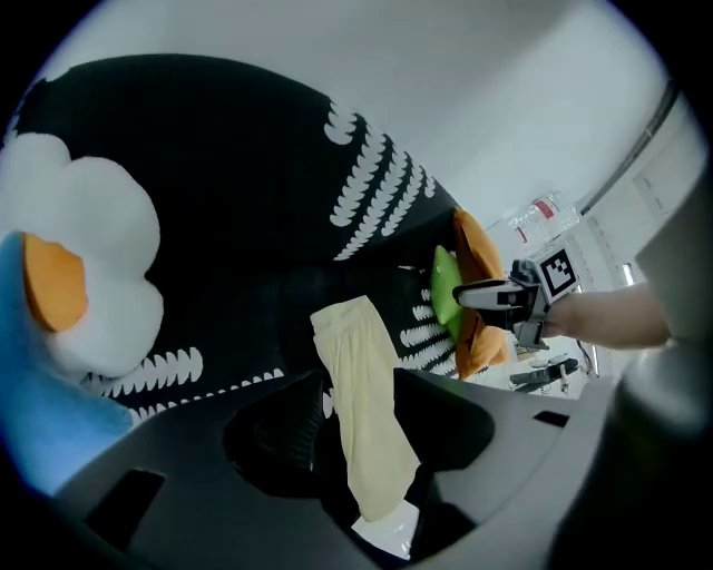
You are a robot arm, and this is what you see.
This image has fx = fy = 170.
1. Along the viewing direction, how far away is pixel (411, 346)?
0.436 m from the camera.
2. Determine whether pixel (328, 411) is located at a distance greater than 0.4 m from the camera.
no
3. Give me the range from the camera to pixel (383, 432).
I'd estimate 0.264 m.
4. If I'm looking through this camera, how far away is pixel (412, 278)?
Looks like 0.608 m.
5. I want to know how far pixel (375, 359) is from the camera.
Around 0.336 m.
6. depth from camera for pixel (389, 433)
It's roughly 0.268 m from the lens.
